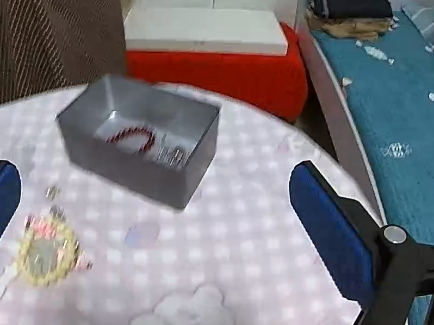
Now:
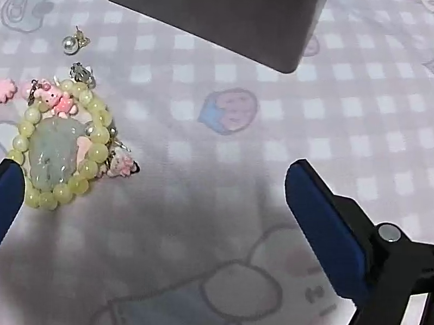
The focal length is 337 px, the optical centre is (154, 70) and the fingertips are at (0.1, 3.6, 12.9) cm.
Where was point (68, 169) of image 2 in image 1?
[52, 266]
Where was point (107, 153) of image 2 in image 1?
[74, 257]
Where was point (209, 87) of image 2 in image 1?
[131, 221]
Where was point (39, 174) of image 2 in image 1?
[35, 268]
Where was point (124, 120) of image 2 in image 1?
[82, 239]
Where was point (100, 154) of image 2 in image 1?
[70, 258]
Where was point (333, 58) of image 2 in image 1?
[209, 201]
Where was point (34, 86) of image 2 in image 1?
[29, 219]
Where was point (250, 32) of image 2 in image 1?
[154, 192]
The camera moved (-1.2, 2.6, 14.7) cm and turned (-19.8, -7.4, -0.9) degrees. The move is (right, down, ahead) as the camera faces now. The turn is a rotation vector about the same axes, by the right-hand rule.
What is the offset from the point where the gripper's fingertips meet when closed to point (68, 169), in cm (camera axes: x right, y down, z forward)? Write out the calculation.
Match in image 1: (52, 266)
Lens distortion: too large to triangulate
Depth ~ 15.8 cm
Right of the camera ~ -4.3 cm
Down from the camera ~ 4.9 cm
From the fingertips = (right, down, depth) - fingertips = (-4.3, 4.9, 15.8) - (0.1, 3.6, 12.9) = (-4.4, 1.3, 2.9) cm
If I closed now, would that point be between the fingertips? no
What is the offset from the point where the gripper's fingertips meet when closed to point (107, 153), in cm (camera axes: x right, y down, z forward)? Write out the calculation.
Match in image 1: (74, 257)
Lens distortion: too large to triangulate
Depth ~ 15.9 cm
Right of the camera = (x - centre x) * depth / focal length = (107 - 154) * 15.9 / 337 = -2.2 cm
Down from the camera = (y - centre y) * depth / focal length = (153 - 70) * 15.9 / 337 = 3.9 cm
From the fingertips = (right, down, depth) - fingertips = (-2.2, 3.9, 15.9) - (0.1, 3.6, 12.9) = (-2.3, 0.3, 3.0) cm
If I closed now, would that point be between the fingertips? no
